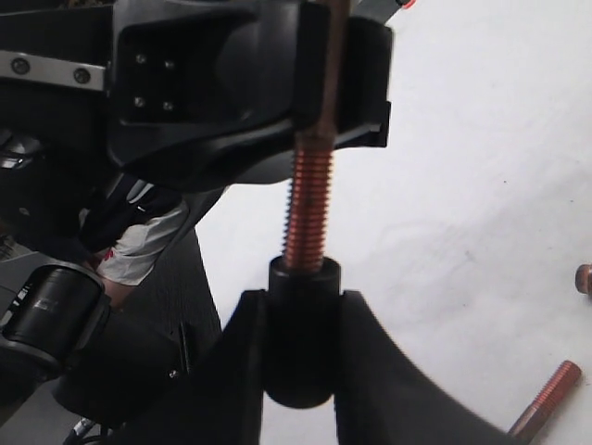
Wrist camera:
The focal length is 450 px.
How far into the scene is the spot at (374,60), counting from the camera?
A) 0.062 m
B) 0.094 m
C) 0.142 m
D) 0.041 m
B
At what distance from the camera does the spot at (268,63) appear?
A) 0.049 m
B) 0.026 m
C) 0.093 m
C
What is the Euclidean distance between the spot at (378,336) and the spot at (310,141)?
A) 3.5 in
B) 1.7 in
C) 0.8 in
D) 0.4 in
B
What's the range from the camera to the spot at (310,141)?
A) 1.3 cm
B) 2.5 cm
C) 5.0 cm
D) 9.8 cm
D
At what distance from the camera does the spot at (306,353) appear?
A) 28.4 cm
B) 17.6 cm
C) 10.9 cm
C
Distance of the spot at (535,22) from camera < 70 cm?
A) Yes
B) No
A
